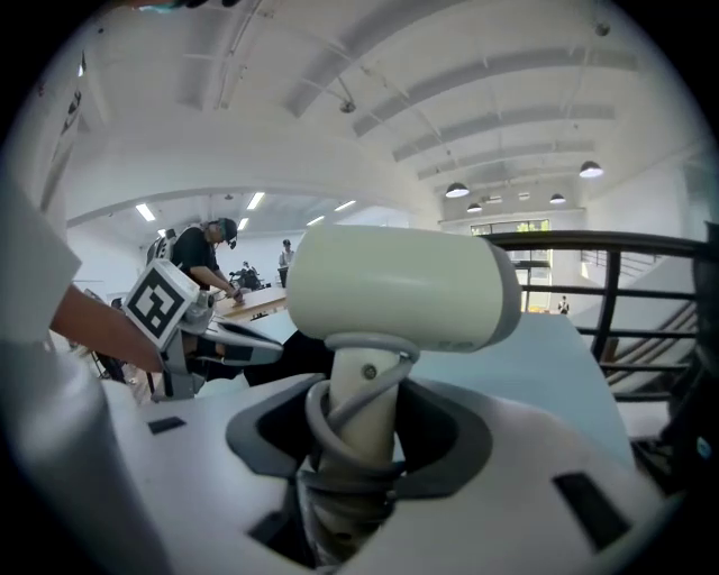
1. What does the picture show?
A gripper holds a cream hair dryer with its cord wrapped around the handle, in a white room with a curved ceiling, a railing and people in the background.
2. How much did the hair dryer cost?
Can't tell from the photo
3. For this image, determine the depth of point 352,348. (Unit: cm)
8.0
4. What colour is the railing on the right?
Black
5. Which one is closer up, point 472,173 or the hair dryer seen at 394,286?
hair dryer seen at 394,286
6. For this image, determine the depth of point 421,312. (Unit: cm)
7.6
